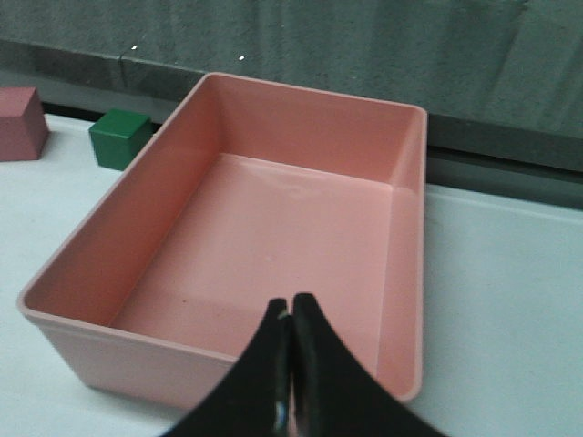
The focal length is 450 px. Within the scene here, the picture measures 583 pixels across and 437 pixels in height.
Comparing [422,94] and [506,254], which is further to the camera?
[422,94]

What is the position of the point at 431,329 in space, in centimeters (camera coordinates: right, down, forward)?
(12.2, 10.4, 38.6)

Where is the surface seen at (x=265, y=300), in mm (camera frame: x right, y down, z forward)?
(-20, 81, 391)

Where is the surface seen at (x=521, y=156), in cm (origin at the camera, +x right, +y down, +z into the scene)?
(24.6, -5.5, 47.7)

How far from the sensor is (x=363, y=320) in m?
0.383

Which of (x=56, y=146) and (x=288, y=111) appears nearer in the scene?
(x=288, y=111)

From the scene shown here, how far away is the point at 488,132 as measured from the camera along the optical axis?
468 mm

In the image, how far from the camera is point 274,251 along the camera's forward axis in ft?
1.420

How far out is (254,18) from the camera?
610 millimetres

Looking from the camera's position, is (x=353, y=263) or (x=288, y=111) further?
(x=288, y=111)

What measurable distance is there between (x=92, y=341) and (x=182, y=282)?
0.134 m

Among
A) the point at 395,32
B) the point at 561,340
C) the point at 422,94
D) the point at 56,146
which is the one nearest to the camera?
the point at 561,340

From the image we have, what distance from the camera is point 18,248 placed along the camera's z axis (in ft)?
1.379

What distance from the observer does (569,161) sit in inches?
18.50

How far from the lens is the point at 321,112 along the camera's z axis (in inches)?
19.01

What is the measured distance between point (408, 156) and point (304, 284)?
0.179 metres

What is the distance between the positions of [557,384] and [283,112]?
354mm

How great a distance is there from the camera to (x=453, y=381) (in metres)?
0.353

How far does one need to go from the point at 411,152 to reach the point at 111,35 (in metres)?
0.373

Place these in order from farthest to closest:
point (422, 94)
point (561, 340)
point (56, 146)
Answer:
point (56, 146) → point (422, 94) → point (561, 340)

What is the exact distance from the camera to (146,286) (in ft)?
1.293

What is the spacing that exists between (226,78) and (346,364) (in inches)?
17.36

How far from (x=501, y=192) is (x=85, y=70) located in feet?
1.651
